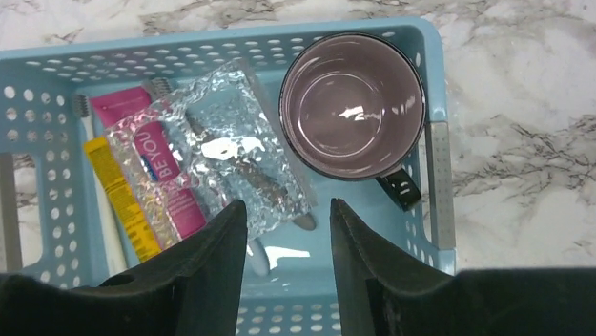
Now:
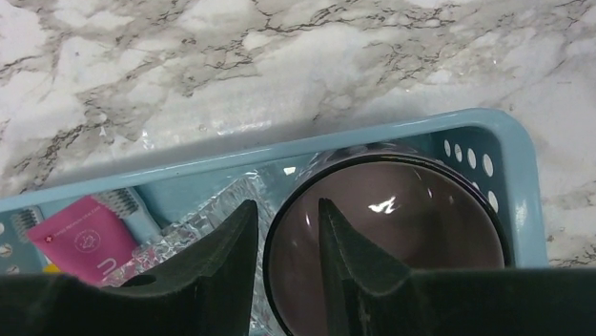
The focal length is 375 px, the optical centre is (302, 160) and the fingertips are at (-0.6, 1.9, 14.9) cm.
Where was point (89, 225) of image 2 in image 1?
[133, 108]
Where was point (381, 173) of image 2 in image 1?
[353, 84]
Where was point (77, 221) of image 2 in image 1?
[125, 103]
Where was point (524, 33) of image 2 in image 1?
[450, 17]
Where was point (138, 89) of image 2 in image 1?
[188, 18]
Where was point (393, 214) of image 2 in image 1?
[359, 121]
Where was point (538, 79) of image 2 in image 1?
[457, 47]
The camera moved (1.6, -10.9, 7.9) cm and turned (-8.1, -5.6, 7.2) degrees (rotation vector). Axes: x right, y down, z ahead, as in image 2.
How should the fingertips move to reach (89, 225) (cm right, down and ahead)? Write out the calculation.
In image 1: (133, 108)
Lens distortion: small
Without the rotation = (133, 108) rotated by (8.1, 5.6, -7.2) degrees = (163, 75)
Shift in y = 75 − 225 = -150 px
Pixels from centre = 75 − 160 = -85 px
Depth = (focal length × move down − pixels from centre × move ahead) / shift = (375 × (-10.9) − (-85) × 7.9) / (-150) = (-4087.5 − (-671.5)) / (-150) = -3416 / (-150) = 22.8 cm
Right of the camera ≈ -13.1 cm
Down from the camera ≈ 4.0 cm
Offset = (right, down, depth) − fingertips = (-13.1, 4.0, 22.8) − (-0.6, 1.9, 14.9) = (-12.5, 2.1, 7.9) cm
Between the fingers? no
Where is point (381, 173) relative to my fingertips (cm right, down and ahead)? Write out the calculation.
In image 1: (353, 84)
Lens distortion: small
Without the rotation = (353, 84) rotated by (8.1, 5.6, -7.2) degrees = (380, 16)
Shift in y = 16 − 173 = -157 px
Pixels from centre = 16 − 160 = -144 px
Depth = (focal length × move down − pixels from centre × move ahead) / shift = (375 × (-10.9) − (-144) × 7.9) / (-157) = (-4087.5 − (-1137.6)) / (-157) = -2949.9 / (-157) = 18.8 cm
Right of the camera = (x − centre x) × depth / focal length = (381 − 302) × 18.8 / 375 = 4.0 cm
Down from the camera = (y − centre y) × depth / focal length = (173 − 160) × 18.8 / 375 = 0.7 cm
Offset = (right, down, depth) − fingertips = (4.0, 0.7, 18.8) − (-0.6, 1.9, 14.9) = (4.6, -1.2, 3.9) cm
Between the fingers? no
